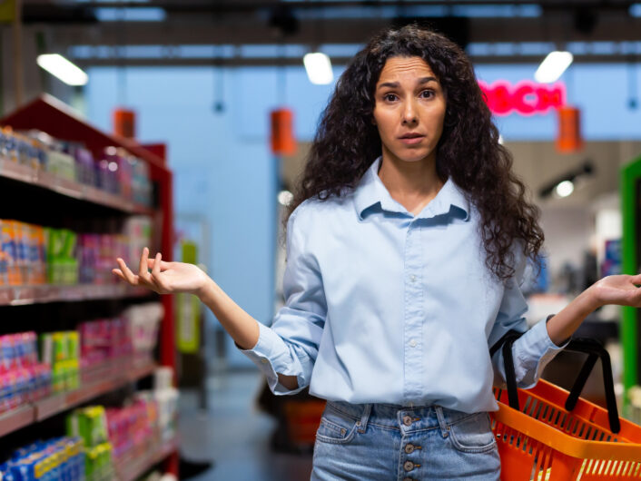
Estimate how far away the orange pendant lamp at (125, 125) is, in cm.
947.7
